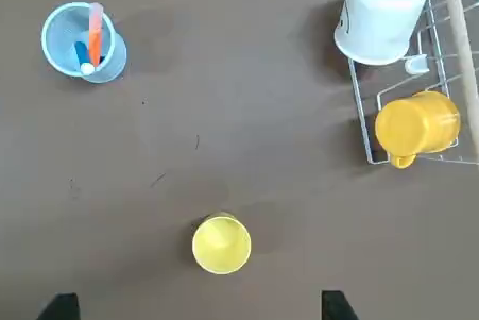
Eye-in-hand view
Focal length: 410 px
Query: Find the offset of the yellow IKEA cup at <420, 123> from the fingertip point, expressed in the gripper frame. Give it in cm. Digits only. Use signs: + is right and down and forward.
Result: (21.8, -4.9, 29.8)
